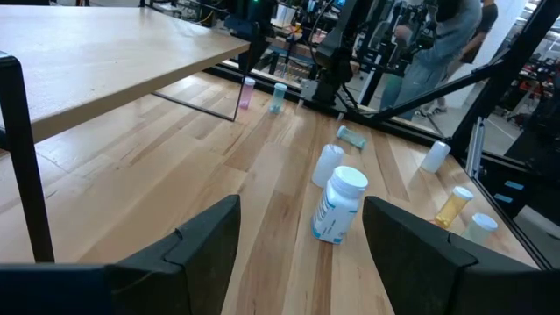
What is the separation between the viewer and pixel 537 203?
2.392 ft

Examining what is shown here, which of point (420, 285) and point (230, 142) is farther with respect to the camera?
point (230, 142)

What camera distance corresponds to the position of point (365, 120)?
0.73 metres

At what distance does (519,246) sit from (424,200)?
15.3 centimetres

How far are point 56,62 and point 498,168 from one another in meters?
0.89

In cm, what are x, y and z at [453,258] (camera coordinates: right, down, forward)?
(3.8, 2.2, 6.1)

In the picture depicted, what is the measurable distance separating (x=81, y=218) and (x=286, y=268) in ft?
0.68

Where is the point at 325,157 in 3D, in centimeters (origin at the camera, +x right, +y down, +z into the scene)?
(6.7, 0.0, 41.8)

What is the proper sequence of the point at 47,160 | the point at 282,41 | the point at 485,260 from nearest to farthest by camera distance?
the point at 485,260, the point at 47,160, the point at 282,41

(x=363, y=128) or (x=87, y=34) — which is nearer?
(x=87, y=34)

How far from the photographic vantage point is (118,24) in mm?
334

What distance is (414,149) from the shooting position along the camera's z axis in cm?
68.5

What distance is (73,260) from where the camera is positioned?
0.24 meters

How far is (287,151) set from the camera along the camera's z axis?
0.50 meters

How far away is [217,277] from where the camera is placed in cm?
7.9

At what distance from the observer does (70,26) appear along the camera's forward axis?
0.28m

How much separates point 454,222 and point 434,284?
0.46 m

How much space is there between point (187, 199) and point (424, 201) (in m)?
0.39

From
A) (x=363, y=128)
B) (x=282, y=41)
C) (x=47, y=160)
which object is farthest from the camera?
(x=282, y=41)

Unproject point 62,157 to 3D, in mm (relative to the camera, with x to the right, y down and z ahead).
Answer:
(-257, 0, 334)

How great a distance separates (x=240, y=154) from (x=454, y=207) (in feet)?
1.10

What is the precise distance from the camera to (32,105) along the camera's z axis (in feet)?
0.48

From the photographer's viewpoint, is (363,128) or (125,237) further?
(363,128)
